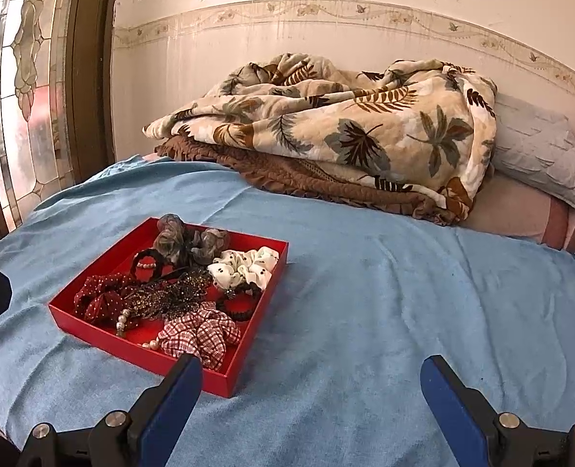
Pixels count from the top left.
The depth of the grey pillow at x=539, y=152 is 51.2 cm.
The distance from the grey pillow at x=539, y=152 to the surface at x=360, y=150 is 45.8 cm.
The camera sees the surface at x=126, y=59 at a depth of 99.2 cm.
The surface at x=362, y=48 appears at a camera distance of 79.9 cm.
Comparing the surface at x=210, y=68 with the surface at x=360, y=150, the object at greater depth is the surface at x=210, y=68.
The camera's distance to the surface at x=358, y=32 is greater than its distance to the surface at x=351, y=217 by 18.4 cm.
